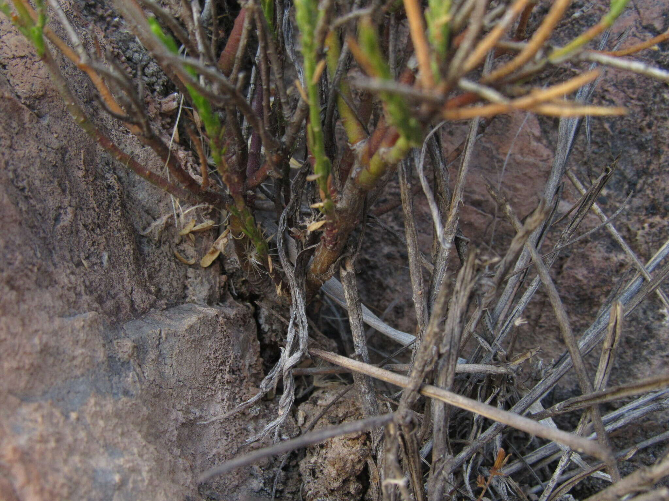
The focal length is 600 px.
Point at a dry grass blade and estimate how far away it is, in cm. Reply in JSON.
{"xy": [476, 407], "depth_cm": 15.4}
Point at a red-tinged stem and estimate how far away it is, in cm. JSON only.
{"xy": [120, 153], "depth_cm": 16.6}
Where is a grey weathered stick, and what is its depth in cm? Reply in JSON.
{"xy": [568, 343], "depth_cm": 18.2}
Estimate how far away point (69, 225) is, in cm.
16.9
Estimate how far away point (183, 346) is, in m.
0.182
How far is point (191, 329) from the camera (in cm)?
18.6
